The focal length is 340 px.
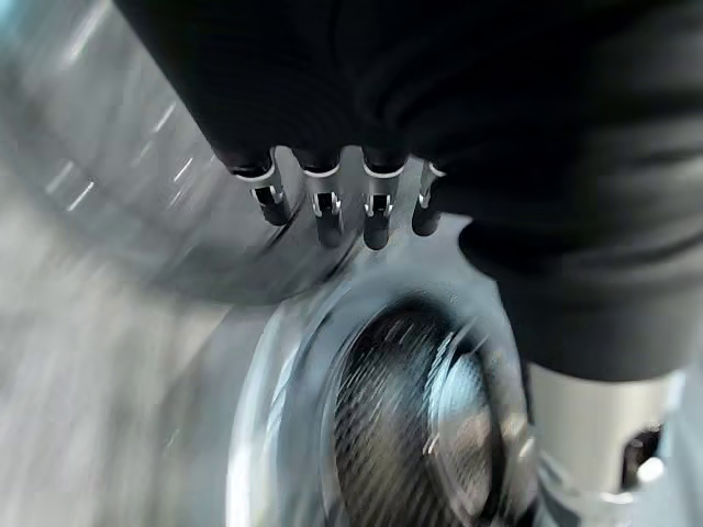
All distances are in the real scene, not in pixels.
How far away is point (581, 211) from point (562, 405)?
0.04 metres

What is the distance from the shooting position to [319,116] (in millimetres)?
74

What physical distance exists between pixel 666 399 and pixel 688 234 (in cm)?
2.8

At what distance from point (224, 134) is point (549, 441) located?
0.368 ft

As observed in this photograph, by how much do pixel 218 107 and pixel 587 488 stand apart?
0.407 feet

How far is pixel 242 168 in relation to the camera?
0.12 metres

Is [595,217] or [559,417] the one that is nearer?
[595,217]

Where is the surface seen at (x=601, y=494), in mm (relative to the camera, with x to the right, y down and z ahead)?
(58, 50, 82)

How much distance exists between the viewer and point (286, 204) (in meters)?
0.18

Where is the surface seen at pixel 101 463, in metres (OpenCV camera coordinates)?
(-0.382, 0.268, 0.510)

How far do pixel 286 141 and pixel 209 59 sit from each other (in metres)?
0.03

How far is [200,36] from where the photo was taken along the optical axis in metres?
0.06

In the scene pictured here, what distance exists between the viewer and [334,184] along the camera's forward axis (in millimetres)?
158

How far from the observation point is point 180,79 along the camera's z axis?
7.2 cm

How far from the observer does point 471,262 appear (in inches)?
2.92

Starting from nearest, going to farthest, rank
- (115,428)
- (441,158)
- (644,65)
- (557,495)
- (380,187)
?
(644,65)
(441,158)
(557,495)
(380,187)
(115,428)

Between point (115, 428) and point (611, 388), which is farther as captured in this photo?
point (115, 428)

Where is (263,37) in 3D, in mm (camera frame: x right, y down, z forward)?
(-16, -41, 57)

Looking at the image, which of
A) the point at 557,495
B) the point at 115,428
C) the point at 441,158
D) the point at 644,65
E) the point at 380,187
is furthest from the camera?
the point at 115,428

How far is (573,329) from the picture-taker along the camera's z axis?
64mm

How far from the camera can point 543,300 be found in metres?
0.06
